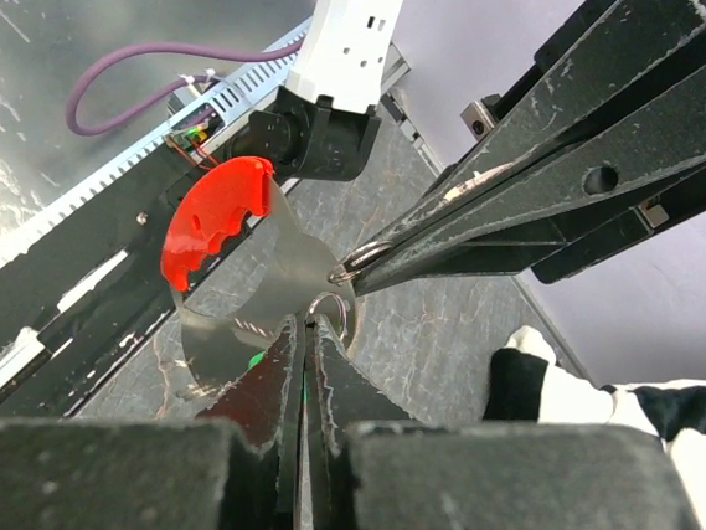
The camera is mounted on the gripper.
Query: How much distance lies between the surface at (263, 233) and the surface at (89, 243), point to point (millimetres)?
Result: roughly 168 millimetres
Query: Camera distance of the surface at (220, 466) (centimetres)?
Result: Approximately 3.4 centimetres.
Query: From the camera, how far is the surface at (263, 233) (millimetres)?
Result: Close to 531 millimetres.
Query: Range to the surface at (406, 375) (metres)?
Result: Somewhere near 0.616 metres.
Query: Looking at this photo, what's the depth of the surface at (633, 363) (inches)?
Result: The depth is 34.8 inches.
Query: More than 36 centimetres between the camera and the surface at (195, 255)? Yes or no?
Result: No.
